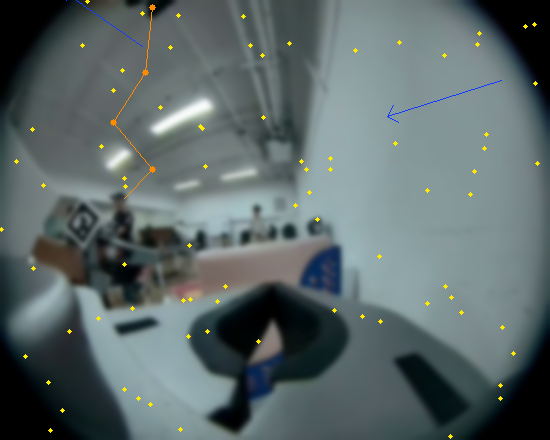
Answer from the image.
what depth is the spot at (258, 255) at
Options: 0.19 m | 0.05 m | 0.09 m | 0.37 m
0.19 m
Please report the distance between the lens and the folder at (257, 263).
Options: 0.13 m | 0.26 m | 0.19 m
0.19 m
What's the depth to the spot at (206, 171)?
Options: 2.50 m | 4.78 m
4.78 m
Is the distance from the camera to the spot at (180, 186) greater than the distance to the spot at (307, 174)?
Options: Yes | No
Yes
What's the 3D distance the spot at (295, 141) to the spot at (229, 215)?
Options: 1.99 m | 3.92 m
3.92 m
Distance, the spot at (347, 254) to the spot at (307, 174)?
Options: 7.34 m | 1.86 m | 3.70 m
1.86 m
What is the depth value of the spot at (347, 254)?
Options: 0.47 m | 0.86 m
0.86 m
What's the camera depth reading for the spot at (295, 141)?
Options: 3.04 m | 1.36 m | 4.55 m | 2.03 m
3.04 m
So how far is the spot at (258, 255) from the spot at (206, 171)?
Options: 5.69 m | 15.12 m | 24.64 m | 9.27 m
5.69 m
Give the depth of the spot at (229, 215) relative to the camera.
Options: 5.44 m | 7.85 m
5.44 m
